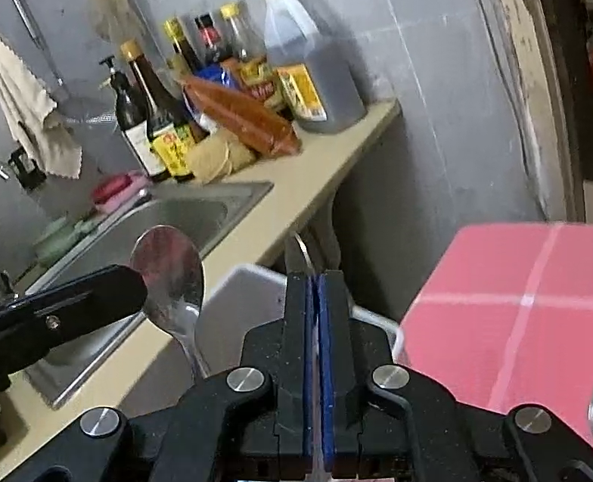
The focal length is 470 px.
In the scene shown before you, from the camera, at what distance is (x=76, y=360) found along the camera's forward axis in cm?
50.3

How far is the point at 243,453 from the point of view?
0.237 ft

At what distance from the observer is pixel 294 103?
2.368 feet

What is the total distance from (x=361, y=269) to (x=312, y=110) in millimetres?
471

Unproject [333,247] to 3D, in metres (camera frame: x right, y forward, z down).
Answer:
(0.068, 0.855, 0.013)

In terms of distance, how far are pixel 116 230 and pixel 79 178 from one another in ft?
0.513

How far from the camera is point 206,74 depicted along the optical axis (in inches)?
30.81

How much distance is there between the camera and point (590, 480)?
0.178ft

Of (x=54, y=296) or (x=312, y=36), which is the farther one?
(x=312, y=36)

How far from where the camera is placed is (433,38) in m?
0.603

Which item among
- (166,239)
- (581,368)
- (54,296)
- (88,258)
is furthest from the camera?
(88,258)

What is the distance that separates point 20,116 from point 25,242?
23.9 centimetres

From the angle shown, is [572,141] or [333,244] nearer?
[572,141]

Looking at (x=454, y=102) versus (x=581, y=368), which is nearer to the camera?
(x=581, y=368)

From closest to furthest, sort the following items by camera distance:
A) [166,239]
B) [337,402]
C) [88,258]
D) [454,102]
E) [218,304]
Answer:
[337,402] → [166,239] → [218,304] → [454,102] → [88,258]

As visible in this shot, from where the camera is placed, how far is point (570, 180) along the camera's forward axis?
677 mm

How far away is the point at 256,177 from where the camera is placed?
0.690m

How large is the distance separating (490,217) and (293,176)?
1.194 feet

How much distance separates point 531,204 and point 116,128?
78.5 cm

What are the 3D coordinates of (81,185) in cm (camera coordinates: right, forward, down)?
(-43.1, 86.0, -10.0)

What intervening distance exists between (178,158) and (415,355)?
0.570 meters

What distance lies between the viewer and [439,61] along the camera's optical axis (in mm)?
623

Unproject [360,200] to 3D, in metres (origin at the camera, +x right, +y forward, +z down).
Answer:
(0.127, 0.917, -0.078)
